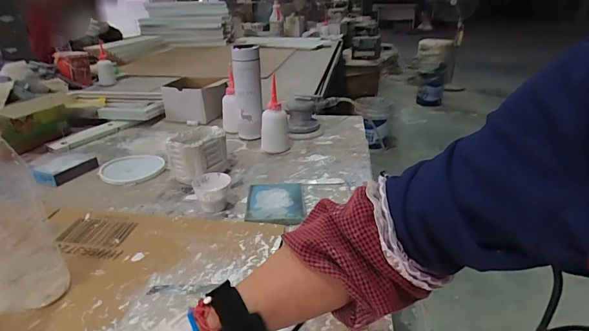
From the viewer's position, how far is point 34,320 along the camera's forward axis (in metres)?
0.416

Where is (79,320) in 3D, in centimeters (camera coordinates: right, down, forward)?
(-23.8, 17.1, 41.1)

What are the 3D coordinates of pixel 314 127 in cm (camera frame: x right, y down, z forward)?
(5.2, -9.6, 94.1)

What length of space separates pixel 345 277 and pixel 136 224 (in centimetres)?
40.3

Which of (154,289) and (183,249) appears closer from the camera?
(154,289)

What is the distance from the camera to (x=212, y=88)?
0.992 m

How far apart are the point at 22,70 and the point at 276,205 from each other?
111.1 cm

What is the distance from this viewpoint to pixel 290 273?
0.988ft

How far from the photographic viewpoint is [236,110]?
914 mm

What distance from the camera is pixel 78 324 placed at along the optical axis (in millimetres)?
406

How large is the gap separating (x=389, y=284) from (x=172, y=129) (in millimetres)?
857

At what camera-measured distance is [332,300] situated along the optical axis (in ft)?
0.993

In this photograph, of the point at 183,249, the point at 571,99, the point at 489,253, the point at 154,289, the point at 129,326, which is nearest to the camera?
the point at 571,99

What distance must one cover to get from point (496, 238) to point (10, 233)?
477 millimetres

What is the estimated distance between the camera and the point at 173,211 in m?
0.636

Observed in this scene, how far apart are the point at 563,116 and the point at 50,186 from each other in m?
0.790

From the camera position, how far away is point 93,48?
6.202 ft

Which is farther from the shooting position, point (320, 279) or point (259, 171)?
point (259, 171)

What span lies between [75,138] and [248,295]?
82.1 cm

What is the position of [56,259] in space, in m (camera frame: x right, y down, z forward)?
(-0.295, 0.117, 0.461)

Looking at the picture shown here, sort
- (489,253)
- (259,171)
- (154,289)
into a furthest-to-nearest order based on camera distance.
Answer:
(259,171) > (154,289) > (489,253)

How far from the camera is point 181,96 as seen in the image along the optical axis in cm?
99.6

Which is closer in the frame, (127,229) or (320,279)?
(320,279)
